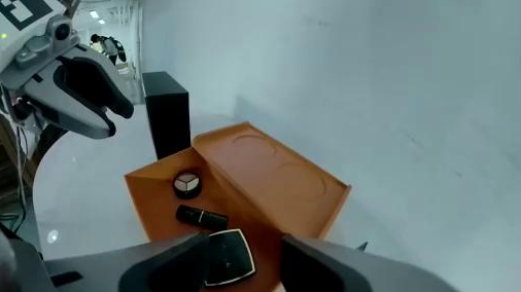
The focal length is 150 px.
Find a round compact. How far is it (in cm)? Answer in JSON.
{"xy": [186, 186], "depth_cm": 24.7}
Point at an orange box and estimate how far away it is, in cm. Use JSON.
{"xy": [271, 193], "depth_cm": 20.3}
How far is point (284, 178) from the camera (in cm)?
22.9
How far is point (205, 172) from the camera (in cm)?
28.9
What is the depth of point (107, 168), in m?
0.272
